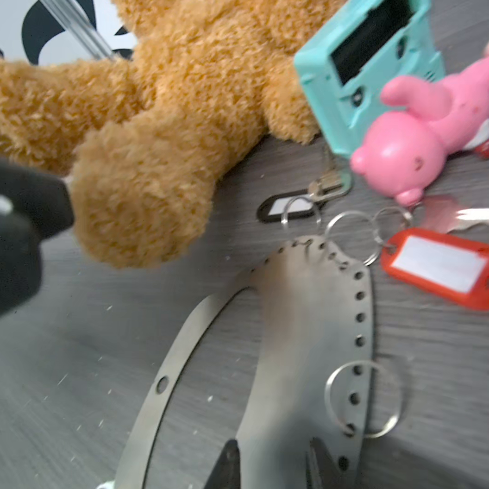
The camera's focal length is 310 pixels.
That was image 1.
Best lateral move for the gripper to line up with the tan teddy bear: left.
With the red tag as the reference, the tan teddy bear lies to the left in the picture.
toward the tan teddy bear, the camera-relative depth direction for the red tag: farther
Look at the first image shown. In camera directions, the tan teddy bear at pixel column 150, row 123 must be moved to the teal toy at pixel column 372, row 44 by 11.6 cm to the right, 1.9 cm up and 3.4 cm back.
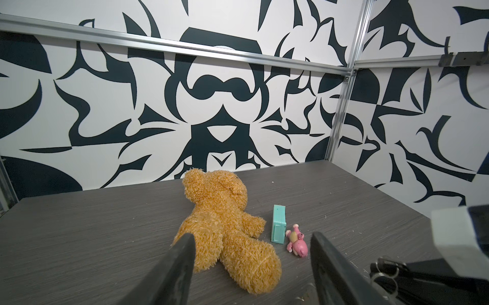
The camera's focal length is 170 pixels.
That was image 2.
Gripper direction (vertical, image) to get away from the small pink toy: up.
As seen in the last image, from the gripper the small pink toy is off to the right.
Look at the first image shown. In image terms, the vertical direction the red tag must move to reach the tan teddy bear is up.
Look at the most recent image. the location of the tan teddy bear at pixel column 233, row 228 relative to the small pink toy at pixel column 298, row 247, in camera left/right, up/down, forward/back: 13.8 cm to the left, 4.6 cm up and 1.7 cm back
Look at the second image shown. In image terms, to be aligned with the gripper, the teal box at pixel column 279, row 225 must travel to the left.
